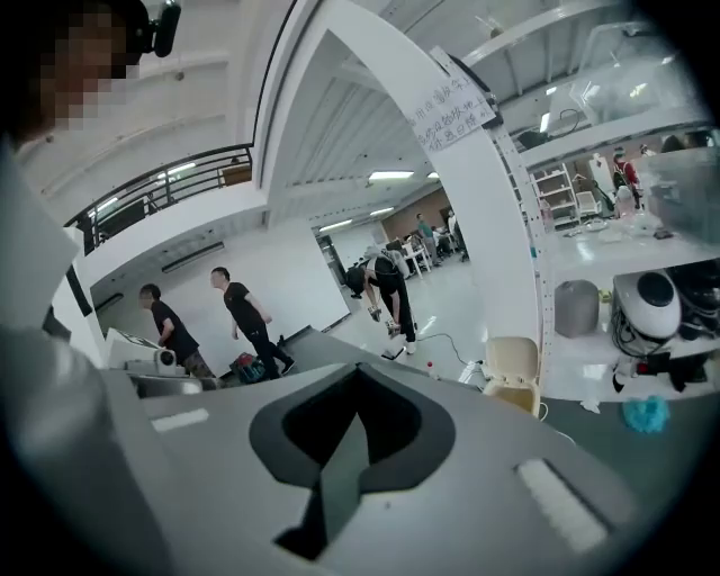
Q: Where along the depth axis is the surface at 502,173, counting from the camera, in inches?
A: 15.2 inches
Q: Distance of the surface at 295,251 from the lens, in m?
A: 3.999 meters
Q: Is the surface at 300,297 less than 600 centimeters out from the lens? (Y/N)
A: Y
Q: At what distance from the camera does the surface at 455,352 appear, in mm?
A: 1729 millimeters
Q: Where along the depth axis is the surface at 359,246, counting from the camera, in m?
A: 5.233 meters
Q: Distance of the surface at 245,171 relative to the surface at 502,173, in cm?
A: 354.9 centimeters
